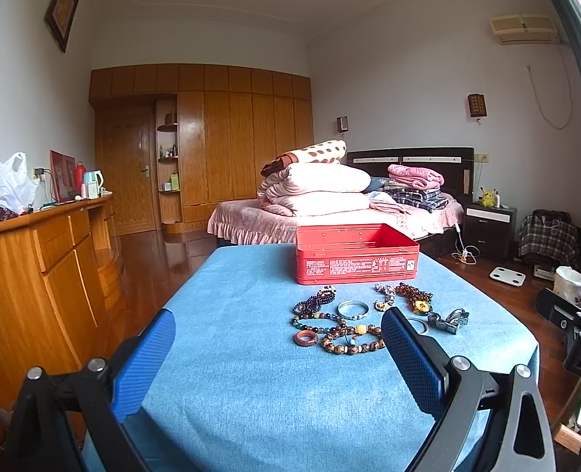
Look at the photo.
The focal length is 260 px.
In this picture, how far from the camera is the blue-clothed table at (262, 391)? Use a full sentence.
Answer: The blue-clothed table at (262, 391) appears at a camera distance of 0.227 m.
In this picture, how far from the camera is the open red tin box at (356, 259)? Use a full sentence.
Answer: The open red tin box at (356, 259) appears at a camera distance of 0.466 m.
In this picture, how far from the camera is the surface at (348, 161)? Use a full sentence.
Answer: The surface at (348, 161) appears at a camera distance of 3.657 m.
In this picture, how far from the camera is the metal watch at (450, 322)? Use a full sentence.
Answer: The metal watch at (450, 322) appears at a camera distance of 0.288 m.
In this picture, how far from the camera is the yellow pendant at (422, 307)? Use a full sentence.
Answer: The yellow pendant at (422, 307) appears at a camera distance of 0.352 m.
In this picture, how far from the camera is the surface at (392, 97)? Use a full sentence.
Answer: The surface at (392, 97) appears at a camera distance of 2.789 m.
